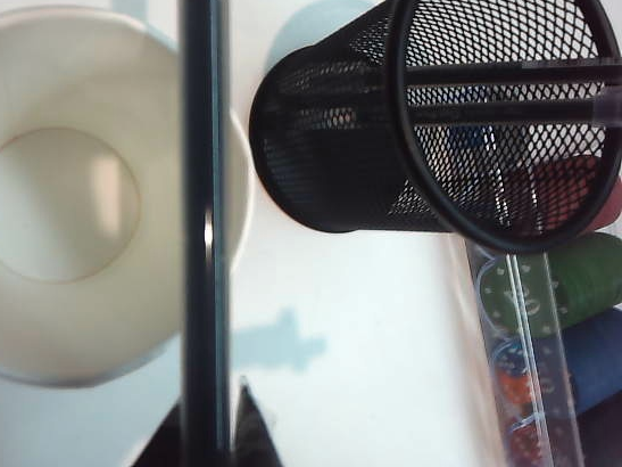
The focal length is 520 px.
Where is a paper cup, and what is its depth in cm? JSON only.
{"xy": [54, 194], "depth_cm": 17.6}
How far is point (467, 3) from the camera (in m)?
0.170
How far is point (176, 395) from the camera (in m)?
0.195
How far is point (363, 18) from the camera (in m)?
0.188
